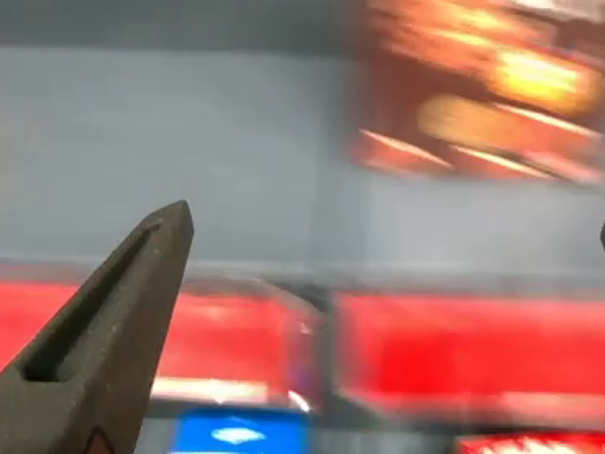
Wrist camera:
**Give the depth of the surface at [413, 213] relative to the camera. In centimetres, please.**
18.9 cm.

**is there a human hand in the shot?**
No, no hand visible.

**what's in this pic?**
A motion-blurred view of a grey surface with bright red strips below it, a brown and orange item at top right, blue and red items along the bottom, and a dark gripper finger on the left.

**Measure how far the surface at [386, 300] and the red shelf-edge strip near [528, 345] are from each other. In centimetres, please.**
4.9 cm.

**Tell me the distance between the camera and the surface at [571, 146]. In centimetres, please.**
18.2 cm.

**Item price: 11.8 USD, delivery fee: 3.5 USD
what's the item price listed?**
The item price is 11.8 USD.

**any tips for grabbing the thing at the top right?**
Get a sharper view of it first, then close in slowly with a light grip since it's unclear how rigid it is.

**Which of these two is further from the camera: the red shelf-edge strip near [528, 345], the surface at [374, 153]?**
The surface at [374, 153].

